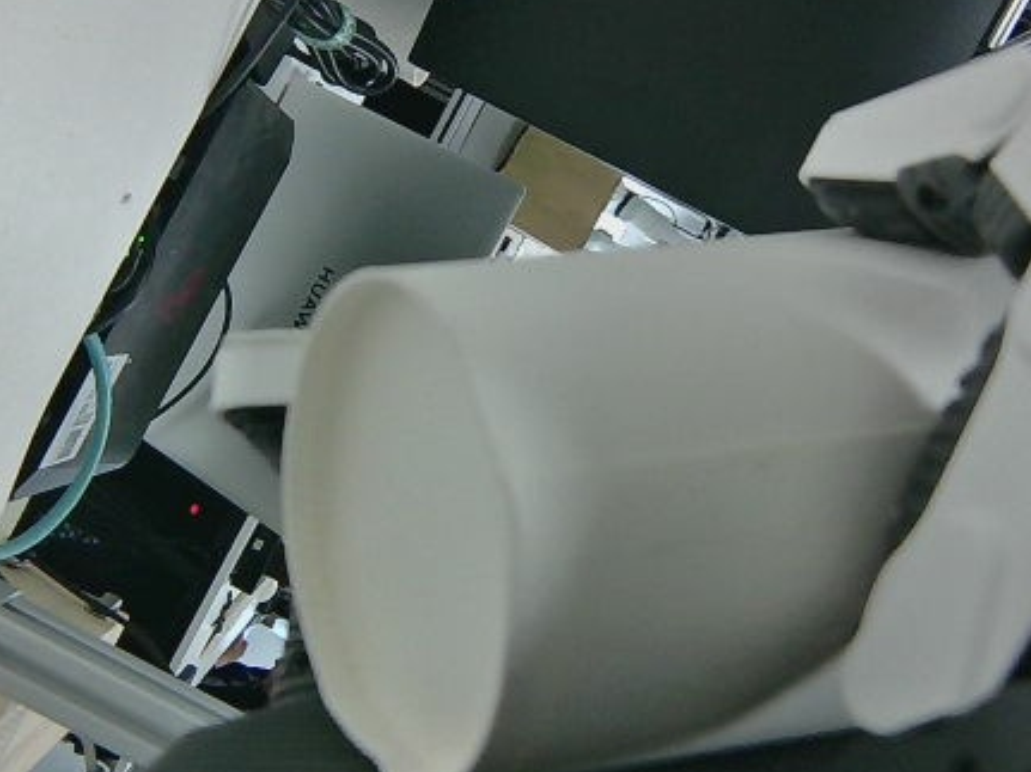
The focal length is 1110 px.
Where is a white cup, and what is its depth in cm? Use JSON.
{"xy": [592, 486], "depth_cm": 9.7}
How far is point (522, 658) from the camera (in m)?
0.096
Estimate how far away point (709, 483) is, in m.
0.100
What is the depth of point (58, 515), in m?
0.630
